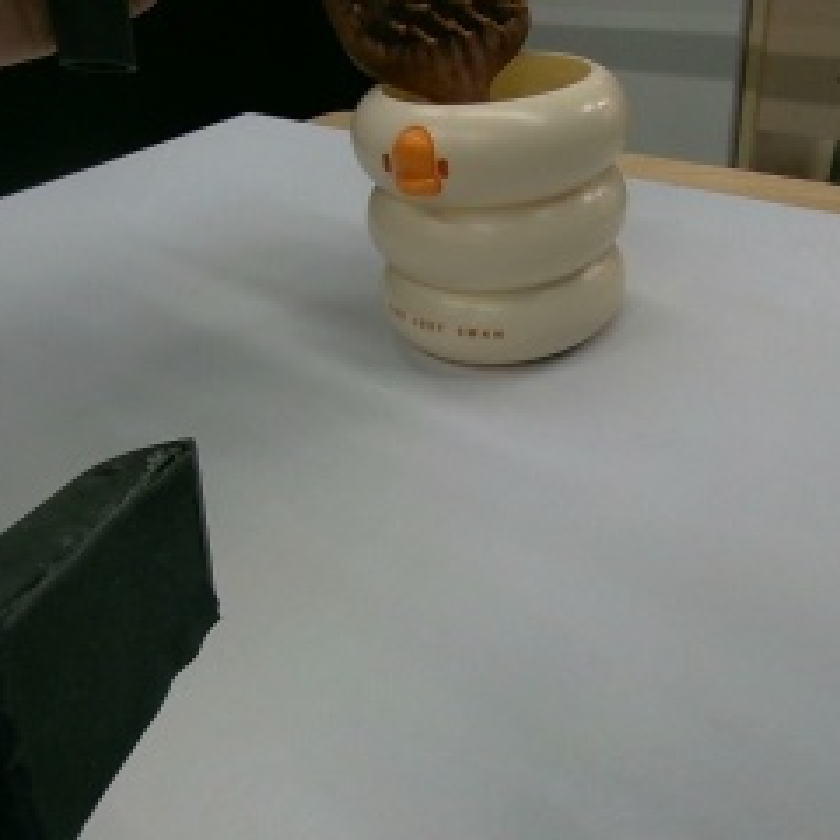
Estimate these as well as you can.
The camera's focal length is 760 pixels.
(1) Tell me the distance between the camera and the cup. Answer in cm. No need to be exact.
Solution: about 26 centimeters
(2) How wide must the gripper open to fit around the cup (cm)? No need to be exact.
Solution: about 10 centimeters
